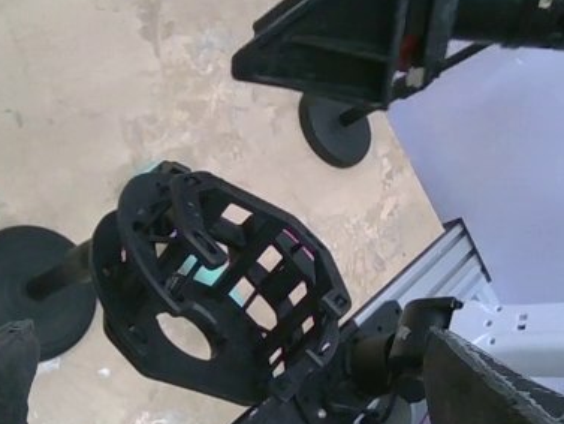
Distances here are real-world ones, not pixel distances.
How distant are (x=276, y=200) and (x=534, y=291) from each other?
0.413m

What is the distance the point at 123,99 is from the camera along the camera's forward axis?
0.624 metres

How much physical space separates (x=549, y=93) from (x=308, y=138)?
0.961ft

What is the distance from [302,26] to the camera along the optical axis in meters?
0.305

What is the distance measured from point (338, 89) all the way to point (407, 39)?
0.039m

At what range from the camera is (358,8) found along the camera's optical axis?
294 mm

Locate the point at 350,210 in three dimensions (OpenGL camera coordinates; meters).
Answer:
(0.083, 0.001, -0.789)

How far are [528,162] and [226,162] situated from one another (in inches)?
15.70

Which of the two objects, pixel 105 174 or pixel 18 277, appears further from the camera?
pixel 105 174

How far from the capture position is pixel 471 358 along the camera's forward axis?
4.67 inches

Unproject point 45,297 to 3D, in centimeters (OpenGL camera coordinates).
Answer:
(-18.7, -6.7, -50.0)

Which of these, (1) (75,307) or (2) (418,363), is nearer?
(1) (75,307)

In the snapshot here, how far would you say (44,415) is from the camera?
19.39 inches

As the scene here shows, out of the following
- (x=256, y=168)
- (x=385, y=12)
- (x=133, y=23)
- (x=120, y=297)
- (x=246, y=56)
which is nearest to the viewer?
(x=120, y=297)

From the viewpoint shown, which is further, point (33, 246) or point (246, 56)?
point (33, 246)

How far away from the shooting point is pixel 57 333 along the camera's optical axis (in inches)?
19.96

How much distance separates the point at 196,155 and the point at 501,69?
401mm

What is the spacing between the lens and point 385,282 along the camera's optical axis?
793 millimetres

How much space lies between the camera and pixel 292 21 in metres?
0.305

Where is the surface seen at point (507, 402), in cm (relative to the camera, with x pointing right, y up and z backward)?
(3.5, -2.9, -9.9)

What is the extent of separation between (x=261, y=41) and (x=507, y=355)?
37.1 cm

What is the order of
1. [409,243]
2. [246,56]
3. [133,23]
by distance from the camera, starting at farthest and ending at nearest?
[409,243] → [133,23] → [246,56]

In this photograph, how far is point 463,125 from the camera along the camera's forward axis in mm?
861
